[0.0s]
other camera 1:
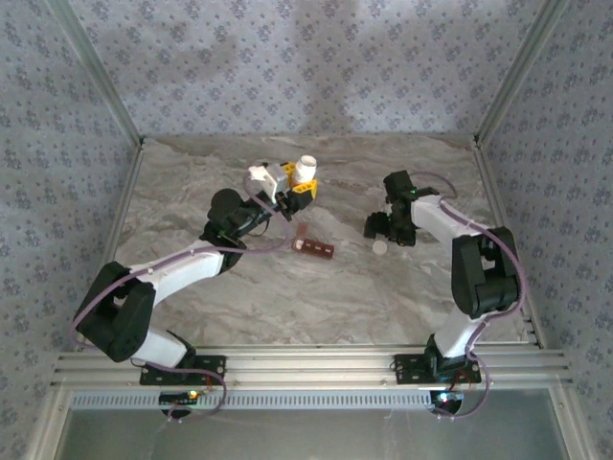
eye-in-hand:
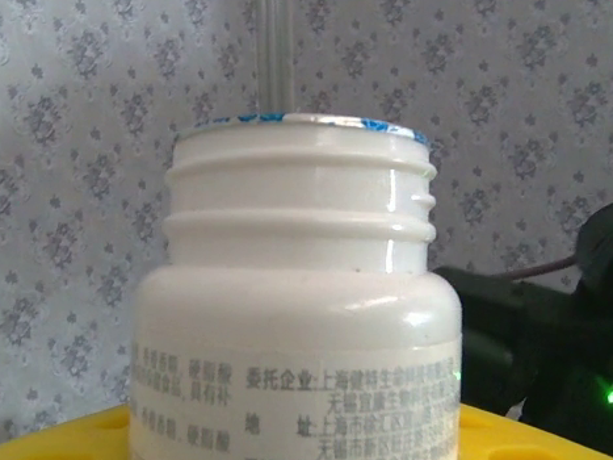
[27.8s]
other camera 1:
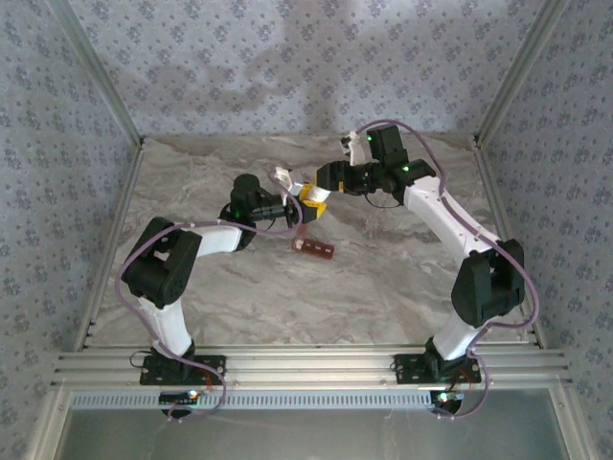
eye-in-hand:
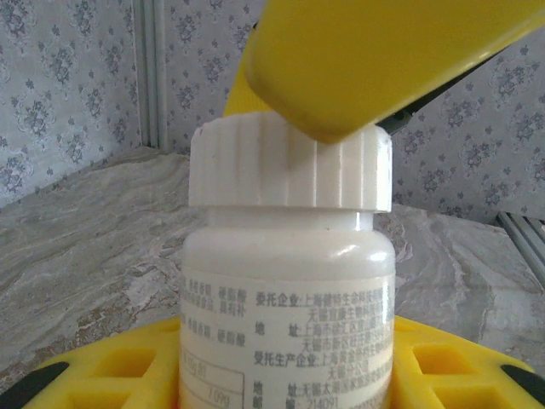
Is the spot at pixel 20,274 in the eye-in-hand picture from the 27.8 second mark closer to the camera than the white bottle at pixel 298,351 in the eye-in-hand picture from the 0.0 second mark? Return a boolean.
False
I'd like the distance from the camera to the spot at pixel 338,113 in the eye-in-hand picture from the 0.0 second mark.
759 mm.
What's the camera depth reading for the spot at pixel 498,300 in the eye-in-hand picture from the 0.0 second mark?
266 mm.
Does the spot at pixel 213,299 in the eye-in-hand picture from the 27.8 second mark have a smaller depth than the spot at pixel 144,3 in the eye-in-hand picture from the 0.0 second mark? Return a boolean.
True
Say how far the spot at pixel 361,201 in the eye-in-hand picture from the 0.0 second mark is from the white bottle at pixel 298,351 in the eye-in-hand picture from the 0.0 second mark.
18 mm.
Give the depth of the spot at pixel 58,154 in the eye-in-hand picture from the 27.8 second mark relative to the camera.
520 mm.
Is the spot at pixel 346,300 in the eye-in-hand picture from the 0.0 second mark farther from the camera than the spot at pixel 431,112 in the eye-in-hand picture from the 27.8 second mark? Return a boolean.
False
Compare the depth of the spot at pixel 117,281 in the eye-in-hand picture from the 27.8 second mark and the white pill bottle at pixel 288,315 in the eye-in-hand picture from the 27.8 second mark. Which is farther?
The spot at pixel 117,281 in the eye-in-hand picture from the 27.8 second mark.
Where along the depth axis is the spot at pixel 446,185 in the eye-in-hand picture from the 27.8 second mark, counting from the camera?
644 mm.
